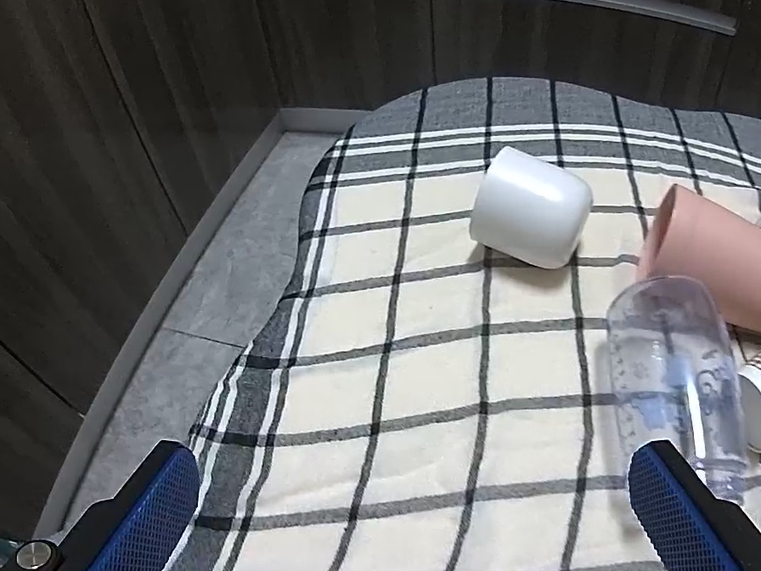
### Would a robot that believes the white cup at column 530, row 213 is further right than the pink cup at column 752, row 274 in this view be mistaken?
yes

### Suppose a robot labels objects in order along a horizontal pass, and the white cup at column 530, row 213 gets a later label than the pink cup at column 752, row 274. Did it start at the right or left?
right

